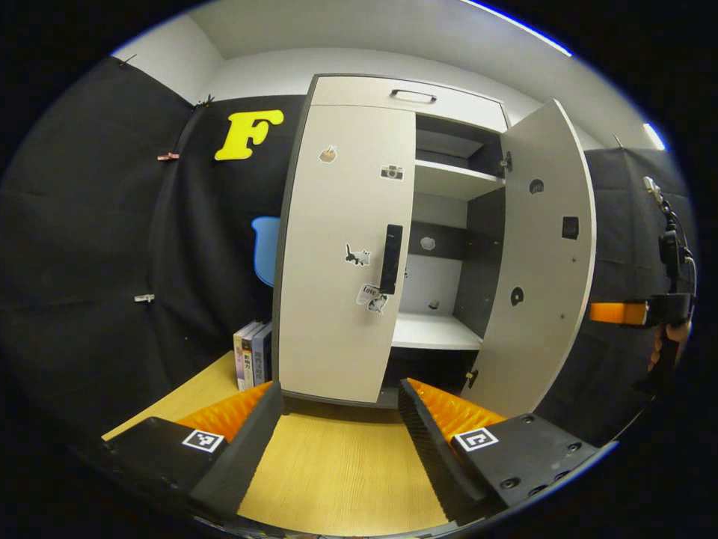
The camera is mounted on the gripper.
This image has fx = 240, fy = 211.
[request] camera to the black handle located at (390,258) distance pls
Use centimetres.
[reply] Roughly 44.7 centimetres.
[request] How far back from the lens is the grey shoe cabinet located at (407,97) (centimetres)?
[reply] It's 43.6 centimetres away.
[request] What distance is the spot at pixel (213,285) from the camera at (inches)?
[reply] I'd say 34.1 inches.
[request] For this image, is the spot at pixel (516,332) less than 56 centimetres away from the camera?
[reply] yes
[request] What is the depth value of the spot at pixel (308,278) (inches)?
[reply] Estimated at 19.3 inches.
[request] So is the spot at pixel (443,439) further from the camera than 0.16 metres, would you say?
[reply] no
